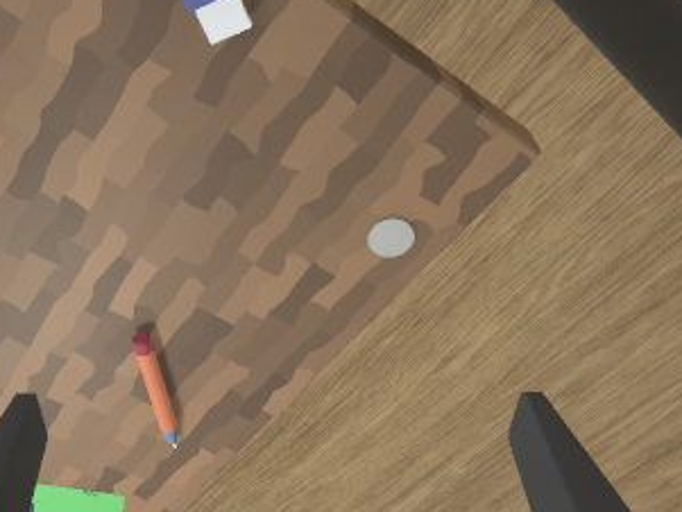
Compute the norm of the vector from the coin located at [390, 236] to the marker located at [155, 386]. Straight line: 17.9 centimetres.
How far from the camera would you say the marker located at [155, 386] is? 45.4 centimetres.
how much further back is the point at [227, 427] compared to the coin located at [390, 236] The point at [227, 427] is farther by 8.5 centimetres.
From the camera, how far is the point at [309, 114]? 36.8 centimetres or so.
Need depth of the point at [408, 220] from the camera. Maybe 40.8 centimetres.
